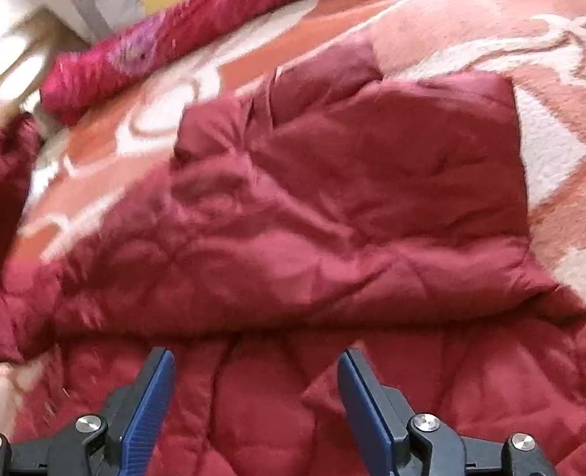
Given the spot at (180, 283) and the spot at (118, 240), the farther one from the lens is the spot at (118, 240).
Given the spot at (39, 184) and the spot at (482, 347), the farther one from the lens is the spot at (39, 184).
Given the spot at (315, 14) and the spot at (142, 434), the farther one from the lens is the spot at (315, 14).
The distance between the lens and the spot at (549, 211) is 20.3 centimeters.
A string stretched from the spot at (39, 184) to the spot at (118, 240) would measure 72.1 centimeters.
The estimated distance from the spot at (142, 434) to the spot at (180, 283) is 17.0 centimeters.
